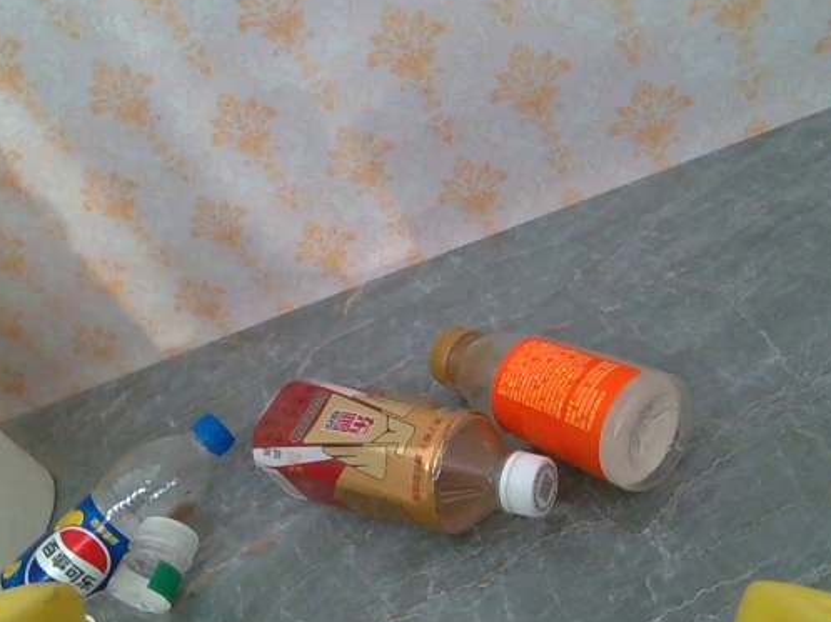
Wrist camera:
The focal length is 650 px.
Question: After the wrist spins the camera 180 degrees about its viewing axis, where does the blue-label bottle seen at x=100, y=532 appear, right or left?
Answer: right

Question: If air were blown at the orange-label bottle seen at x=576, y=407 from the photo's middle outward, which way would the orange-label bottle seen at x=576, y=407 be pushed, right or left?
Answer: right

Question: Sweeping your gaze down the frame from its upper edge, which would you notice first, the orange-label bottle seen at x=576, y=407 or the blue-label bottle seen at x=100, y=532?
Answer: the orange-label bottle

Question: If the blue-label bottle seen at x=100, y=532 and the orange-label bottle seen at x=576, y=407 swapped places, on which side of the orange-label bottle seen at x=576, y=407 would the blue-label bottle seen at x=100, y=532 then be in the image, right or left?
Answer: right

